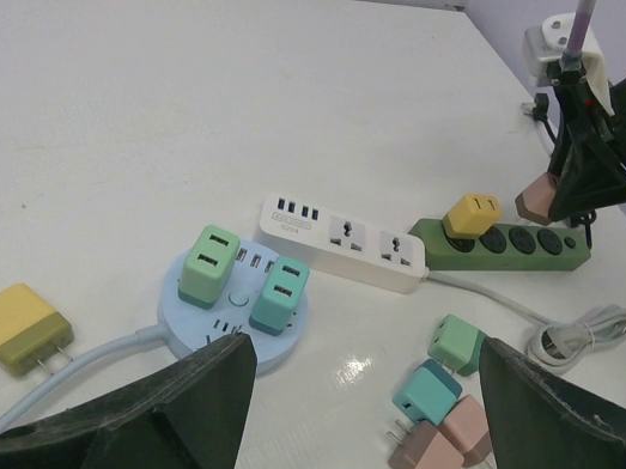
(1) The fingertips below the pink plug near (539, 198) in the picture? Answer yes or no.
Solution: Yes
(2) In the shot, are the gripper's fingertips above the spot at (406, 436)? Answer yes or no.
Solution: Yes
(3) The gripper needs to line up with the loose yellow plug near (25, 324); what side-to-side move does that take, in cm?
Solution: 21.2 cm to the left
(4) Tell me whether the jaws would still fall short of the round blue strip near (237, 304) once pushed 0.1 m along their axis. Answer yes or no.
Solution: Yes
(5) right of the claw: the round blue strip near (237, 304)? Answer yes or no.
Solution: No
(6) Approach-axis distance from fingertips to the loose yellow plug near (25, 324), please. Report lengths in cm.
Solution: 7.7 cm
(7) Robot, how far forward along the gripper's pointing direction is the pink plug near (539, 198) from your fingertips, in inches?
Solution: 10.6 in
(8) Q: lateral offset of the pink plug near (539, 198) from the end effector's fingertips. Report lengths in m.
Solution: 0.152 m to the right
